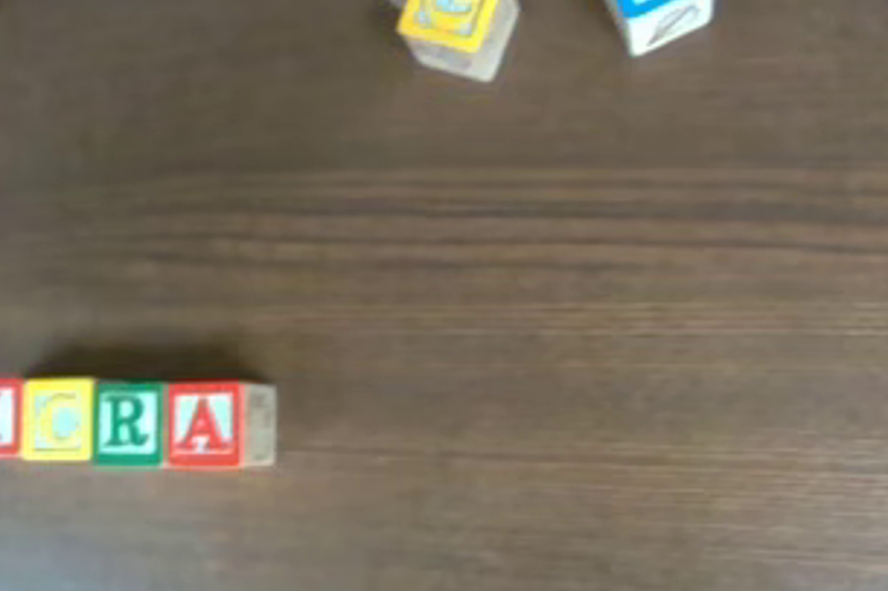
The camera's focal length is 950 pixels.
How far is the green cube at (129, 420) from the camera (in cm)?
34.8
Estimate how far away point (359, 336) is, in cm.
35.8
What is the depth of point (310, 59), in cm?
37.4
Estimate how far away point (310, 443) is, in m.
0.36
